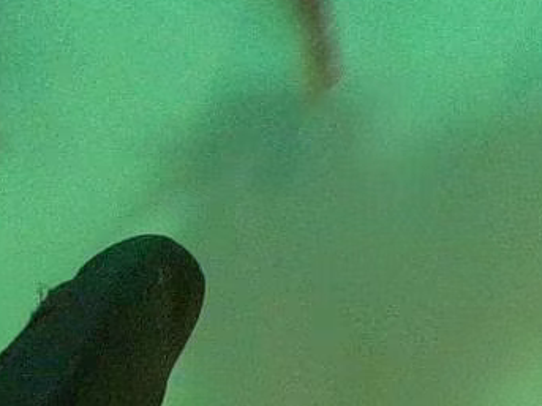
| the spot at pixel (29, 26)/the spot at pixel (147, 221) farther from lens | spot at pixel (147, 221) |
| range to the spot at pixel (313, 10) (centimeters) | 17.1 |
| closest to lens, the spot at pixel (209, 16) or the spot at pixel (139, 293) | spot at pixel (139, 293) |
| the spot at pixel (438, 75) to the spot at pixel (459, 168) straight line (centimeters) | 3.1 |
